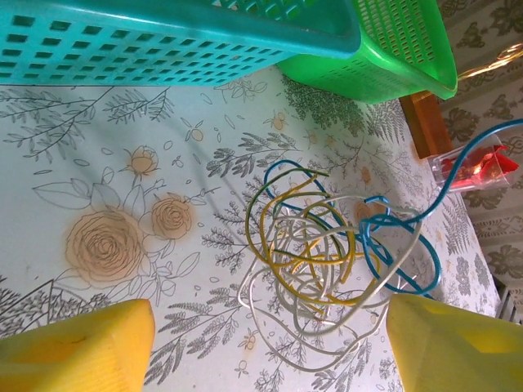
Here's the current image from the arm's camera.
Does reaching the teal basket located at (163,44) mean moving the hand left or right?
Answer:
left
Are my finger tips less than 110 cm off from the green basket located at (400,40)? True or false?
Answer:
true
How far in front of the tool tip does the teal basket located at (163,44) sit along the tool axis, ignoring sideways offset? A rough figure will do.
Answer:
around 9 cm
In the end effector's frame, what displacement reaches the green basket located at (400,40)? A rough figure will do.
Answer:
18 cm to the right, then 8 cm up, then 40 cm forward
